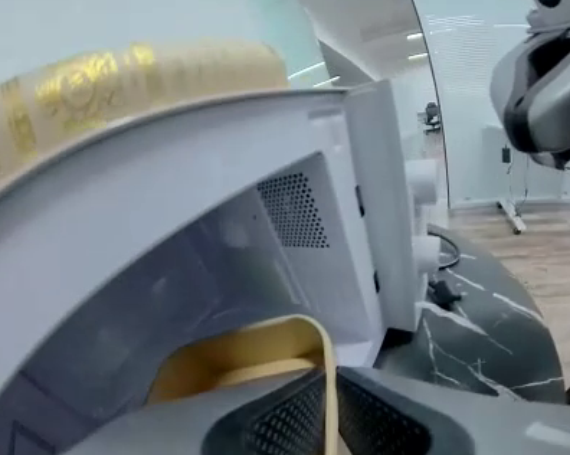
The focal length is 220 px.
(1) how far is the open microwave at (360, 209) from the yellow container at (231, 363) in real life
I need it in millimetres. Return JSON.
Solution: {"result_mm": 159}
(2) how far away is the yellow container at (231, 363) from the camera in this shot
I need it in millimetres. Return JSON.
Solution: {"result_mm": 157}
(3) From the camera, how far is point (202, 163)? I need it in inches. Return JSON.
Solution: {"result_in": 3}
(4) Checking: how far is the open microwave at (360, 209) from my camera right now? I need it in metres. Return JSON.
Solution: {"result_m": 0.15}
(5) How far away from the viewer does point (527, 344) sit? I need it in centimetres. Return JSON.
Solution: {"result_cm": 12}
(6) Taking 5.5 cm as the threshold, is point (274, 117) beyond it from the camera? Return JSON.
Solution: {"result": true}
